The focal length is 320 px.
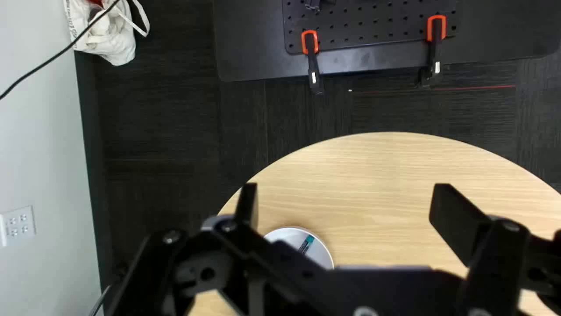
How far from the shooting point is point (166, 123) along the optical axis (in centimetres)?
150.3

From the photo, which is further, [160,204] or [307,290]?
[160,204]

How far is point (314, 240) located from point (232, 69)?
19.03 inches

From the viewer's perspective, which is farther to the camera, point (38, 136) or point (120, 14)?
point (120, 14)

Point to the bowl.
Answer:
[288, 238]

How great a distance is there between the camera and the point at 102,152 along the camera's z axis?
5.199 feet

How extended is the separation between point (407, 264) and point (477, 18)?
55.7 centimetres

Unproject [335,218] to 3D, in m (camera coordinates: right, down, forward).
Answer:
(0.109, 0.125, 0.682)

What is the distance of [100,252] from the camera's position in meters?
1.577

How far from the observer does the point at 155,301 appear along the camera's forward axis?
81mm

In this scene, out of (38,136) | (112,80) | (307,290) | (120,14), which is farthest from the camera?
(112,80)

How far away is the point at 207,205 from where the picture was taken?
1.514 meters

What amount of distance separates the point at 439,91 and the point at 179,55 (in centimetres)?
112.1

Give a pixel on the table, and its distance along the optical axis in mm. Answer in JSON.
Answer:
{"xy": [385, 175], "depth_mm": 653}

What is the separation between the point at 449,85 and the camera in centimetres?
126.4

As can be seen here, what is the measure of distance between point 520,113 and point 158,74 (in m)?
1.518

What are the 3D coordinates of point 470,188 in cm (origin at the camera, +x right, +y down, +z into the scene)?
(36.4, 5.6, 62.5)

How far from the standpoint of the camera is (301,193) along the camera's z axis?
68.6 centimetres

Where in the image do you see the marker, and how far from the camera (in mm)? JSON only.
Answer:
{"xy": [306, 243], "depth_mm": 690}

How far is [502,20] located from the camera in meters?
0.701
